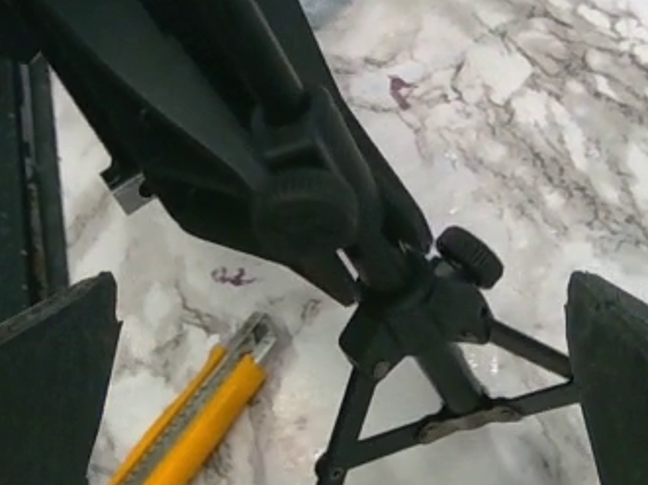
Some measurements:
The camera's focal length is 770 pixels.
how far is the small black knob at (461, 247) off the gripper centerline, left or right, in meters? 0.033m right
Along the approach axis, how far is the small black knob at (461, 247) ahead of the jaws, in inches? about 1.9in
